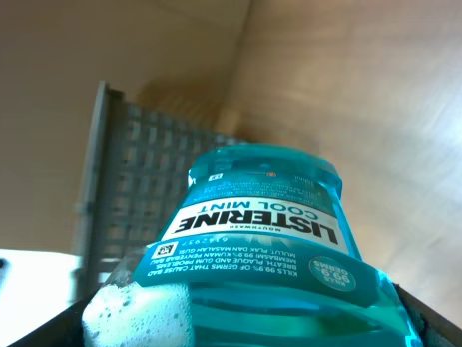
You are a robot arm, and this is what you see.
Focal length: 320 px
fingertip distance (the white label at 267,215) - 3 cm
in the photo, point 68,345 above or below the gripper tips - below
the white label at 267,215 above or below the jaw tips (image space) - above
